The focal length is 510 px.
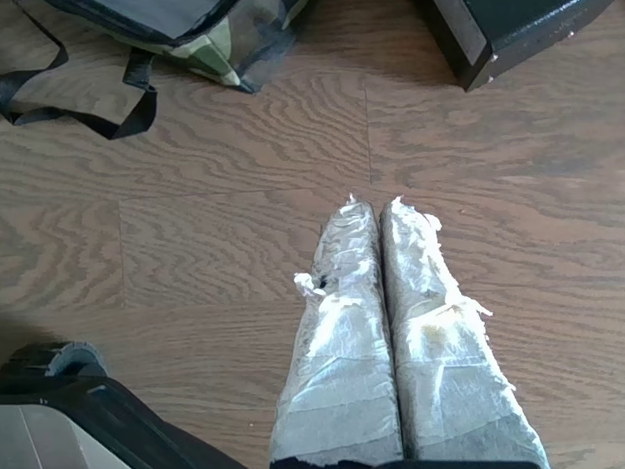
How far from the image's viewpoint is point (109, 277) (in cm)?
61.2

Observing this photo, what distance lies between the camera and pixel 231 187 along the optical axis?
23.72 inches

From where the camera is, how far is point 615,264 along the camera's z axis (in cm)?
55.4

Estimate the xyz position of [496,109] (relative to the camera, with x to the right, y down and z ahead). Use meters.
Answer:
(0.208, -0.142, 0.575)

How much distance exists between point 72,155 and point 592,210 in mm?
608

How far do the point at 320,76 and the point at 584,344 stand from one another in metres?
0.427

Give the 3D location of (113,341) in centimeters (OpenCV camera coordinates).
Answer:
(-23.6, 12.8, 60.9)

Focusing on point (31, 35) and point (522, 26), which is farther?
point (31, 35)

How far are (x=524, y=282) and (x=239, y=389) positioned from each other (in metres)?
0.348

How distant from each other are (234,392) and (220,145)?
28.8 centimetres

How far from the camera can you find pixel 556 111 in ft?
1.863

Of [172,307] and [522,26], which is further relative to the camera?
[172,307]

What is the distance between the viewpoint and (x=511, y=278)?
1.850 feet

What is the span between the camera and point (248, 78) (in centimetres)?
58.2

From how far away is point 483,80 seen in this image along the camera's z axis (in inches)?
21.35

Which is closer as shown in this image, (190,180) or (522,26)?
(522,26)

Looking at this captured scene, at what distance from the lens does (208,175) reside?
0.606 m

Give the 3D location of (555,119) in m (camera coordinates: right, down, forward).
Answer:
(0.274, -0.130, 0.568)

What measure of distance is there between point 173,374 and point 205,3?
433 mm

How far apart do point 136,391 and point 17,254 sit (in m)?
0.219

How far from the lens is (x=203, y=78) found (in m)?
0.610
